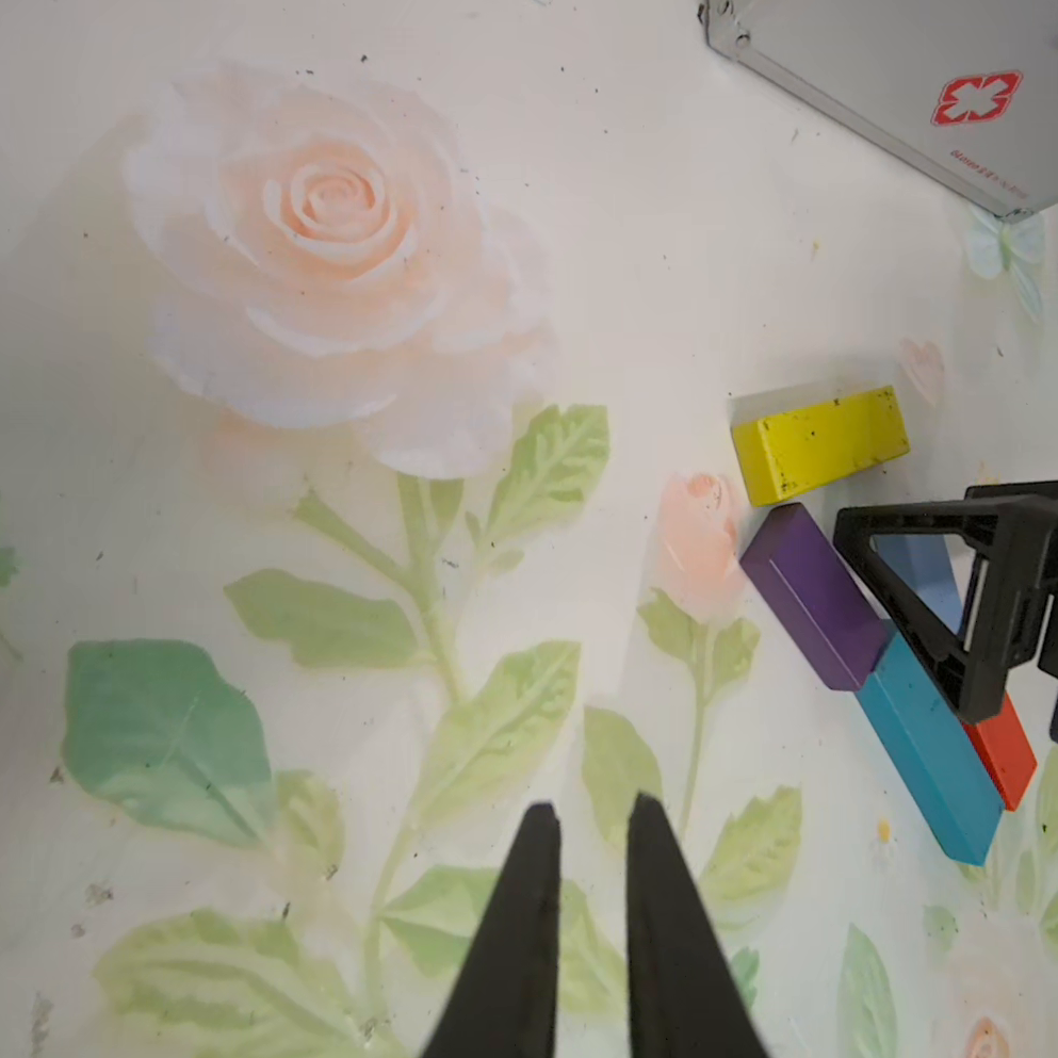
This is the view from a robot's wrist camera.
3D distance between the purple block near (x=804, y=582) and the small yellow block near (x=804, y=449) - 0.047m
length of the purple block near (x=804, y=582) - 0.065m
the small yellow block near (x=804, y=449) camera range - 0.269m
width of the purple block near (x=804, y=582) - 0.033m
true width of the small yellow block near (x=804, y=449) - 0.028m
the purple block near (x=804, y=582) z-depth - 0.254m
